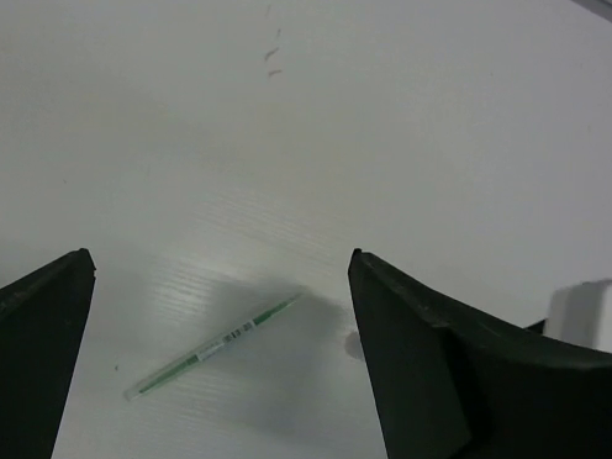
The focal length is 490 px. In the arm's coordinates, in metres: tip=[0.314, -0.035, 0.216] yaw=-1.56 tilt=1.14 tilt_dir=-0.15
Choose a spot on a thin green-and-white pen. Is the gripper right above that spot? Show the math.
Thin green-and-white pen: pixel (214, 346)
Going straight down, the gripper lands at: (135, 297)
Gap right in the picture ~ 0.057 m
Gap up in the picture ~ -0.035 m
Picture right, in the arm's axes = (cos(yaw), sin(yaw)) = (cos(-1.56), sin(-1.56)) = (0.011, -1.000)
Picture up, in the arm's axes = (-sin(yaw), cos(yaw)) = (1.000, 0.011)
Move = gap right * picture right + gap up * picture up = 0.057 * (0.011, -1.000) + (-0.035) * (1.000, 0.011) = (-0.034, -0.057) m
Goal = tip + move = (0.314, -0.035) + (-0.034, -0.057) = (0.280, -0.092) m
Distance to move = sqrt((-0.034)**2 + (-0.057)**2) = 0.066 m
Lined up (within 0.02 m)? 0.066 >= 0.02, so no
